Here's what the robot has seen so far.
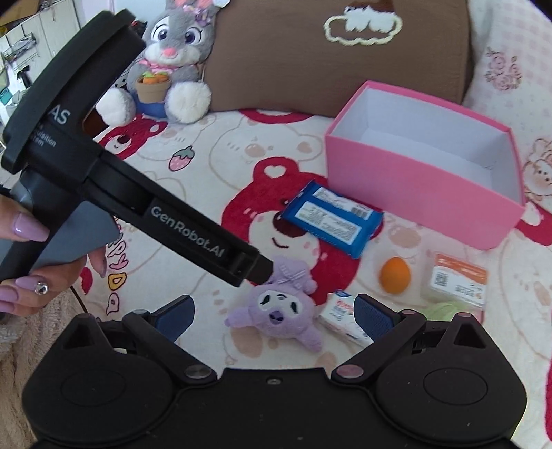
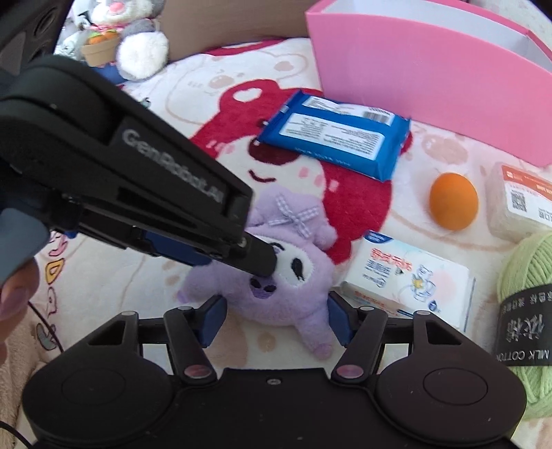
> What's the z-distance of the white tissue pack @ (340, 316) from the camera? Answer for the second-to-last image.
26.7 centimetres.
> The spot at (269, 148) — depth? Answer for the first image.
48.2 centimetres.
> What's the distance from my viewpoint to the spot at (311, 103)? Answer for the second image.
23.1 centimetres.
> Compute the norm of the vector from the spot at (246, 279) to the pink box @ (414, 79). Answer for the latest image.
22.0 centimetres.
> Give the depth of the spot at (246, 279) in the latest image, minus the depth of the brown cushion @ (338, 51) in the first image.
-23.2 centimetres.
